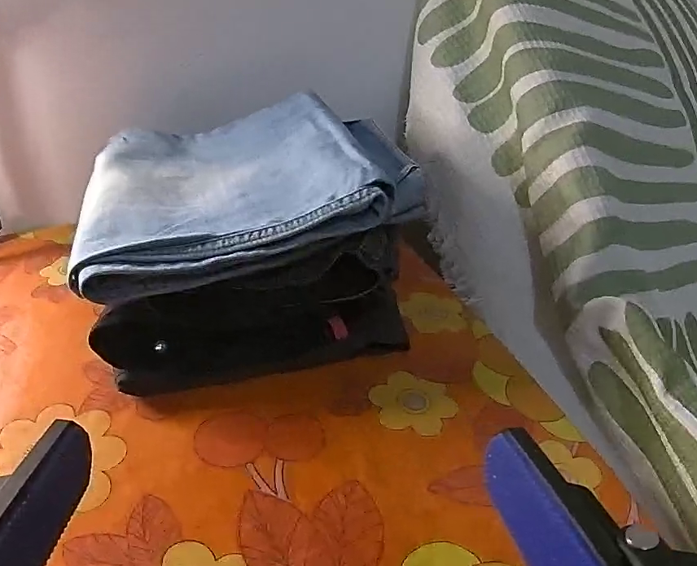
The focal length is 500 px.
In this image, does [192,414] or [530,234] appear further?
[530,234]

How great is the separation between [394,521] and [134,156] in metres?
0.381

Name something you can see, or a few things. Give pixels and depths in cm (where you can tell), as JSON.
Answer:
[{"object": "green-striped white pillow", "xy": [646, 166]}, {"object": "orange flowered bedspread", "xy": [199, 506], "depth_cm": 26.9}]

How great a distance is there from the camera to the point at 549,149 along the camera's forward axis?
448mm

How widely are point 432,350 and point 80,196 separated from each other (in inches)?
17.36

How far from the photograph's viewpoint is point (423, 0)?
54.4cm

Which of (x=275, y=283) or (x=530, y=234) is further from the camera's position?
(x=530, y=234)

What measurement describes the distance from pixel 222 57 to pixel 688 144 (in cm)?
64.6

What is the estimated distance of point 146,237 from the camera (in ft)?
1.071

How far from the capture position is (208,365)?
13.77 inches

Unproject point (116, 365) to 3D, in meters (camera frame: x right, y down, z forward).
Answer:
(-0.163, 0.058, 0.326)

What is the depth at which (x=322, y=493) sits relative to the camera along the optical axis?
11.55 inches

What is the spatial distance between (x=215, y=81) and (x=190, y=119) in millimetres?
55

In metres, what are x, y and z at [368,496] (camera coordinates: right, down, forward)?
(0.015, 0.133, 0.294)

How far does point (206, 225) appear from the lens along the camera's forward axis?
34.3 cm

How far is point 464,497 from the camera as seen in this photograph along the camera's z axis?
30.2 cm

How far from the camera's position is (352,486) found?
0.301m

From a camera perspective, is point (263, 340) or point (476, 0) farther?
point (476, 0)
